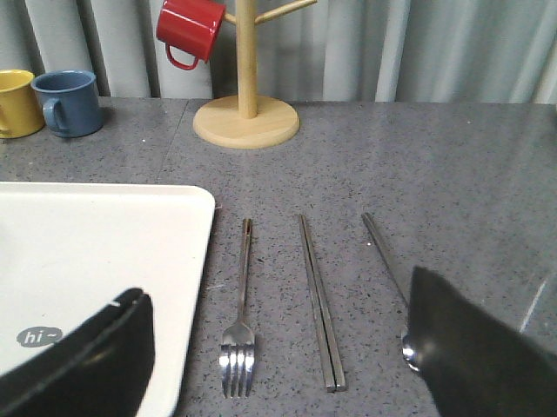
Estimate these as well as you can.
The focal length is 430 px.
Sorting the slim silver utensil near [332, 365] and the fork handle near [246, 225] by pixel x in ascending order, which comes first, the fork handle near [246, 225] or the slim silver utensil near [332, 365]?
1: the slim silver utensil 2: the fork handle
2: the fork handle
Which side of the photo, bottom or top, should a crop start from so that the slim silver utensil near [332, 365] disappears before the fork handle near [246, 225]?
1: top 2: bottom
2: bottom
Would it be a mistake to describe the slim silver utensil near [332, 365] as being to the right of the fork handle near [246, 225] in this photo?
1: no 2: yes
1: no
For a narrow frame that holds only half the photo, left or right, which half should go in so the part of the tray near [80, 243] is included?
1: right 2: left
2: left
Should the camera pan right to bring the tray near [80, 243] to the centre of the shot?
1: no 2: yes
1: no
